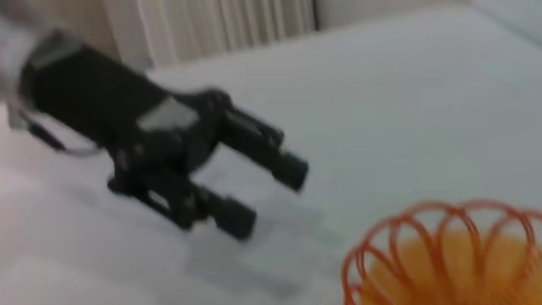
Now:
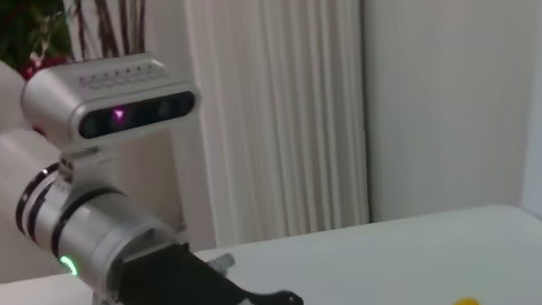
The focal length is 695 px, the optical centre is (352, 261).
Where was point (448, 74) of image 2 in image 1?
out of view
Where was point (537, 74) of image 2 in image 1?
out of view
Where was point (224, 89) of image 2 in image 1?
out of view
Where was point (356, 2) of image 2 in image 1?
out of view
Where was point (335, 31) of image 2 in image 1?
out of view
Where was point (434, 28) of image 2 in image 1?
out of view
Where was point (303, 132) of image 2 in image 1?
out of view
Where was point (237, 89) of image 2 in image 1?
out of view
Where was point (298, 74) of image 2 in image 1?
out of view
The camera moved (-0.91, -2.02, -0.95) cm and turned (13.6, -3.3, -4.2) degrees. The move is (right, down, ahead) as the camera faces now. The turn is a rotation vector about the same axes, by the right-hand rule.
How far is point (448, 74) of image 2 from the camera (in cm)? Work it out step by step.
Match in image 1: out of view, so can't triangulate
Depth by eye: about 115.6 cm
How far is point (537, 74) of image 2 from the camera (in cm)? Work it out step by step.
Match in image 1: out of view, so can't triangulate
Depth by eye: about 74.2 cm
